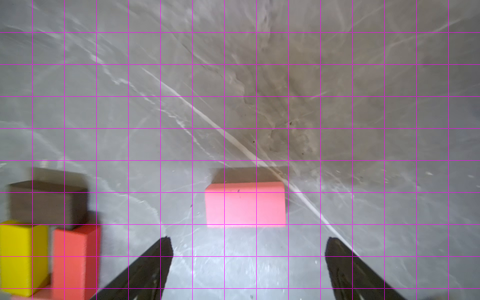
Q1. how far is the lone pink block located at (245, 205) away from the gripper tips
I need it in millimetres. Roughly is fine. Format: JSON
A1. {"estimate_mm": 32}

